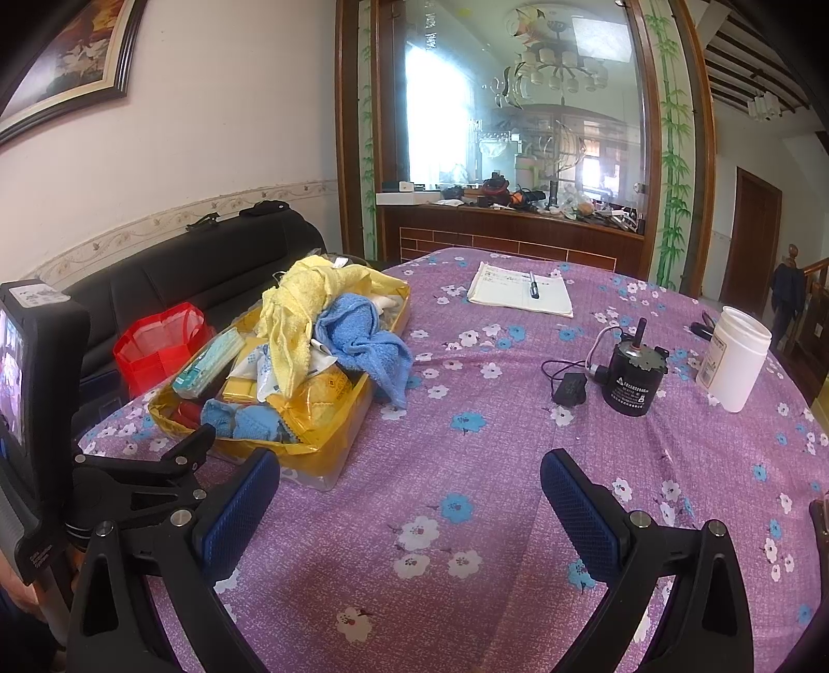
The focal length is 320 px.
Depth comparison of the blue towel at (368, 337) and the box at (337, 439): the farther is the blue towel.
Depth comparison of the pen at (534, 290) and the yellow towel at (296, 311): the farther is the pen.
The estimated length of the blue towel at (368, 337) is 9.9 centimetres.
